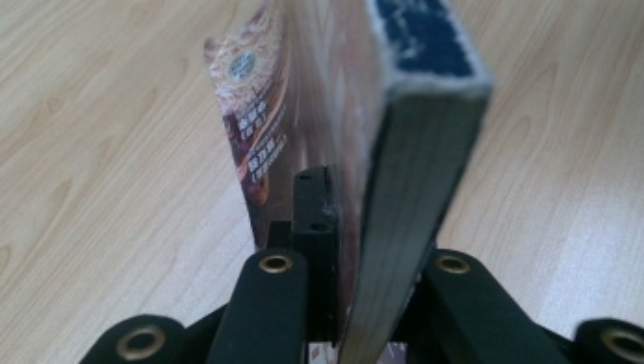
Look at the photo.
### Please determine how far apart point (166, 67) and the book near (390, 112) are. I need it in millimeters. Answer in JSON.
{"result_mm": 286}

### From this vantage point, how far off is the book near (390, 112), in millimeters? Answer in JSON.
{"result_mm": 41}

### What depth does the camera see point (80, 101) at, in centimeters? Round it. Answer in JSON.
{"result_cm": 28}

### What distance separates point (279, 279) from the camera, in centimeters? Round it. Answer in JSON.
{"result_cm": 7}

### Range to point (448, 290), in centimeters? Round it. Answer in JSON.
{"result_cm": 7}

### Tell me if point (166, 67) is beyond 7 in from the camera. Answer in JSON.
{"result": true}

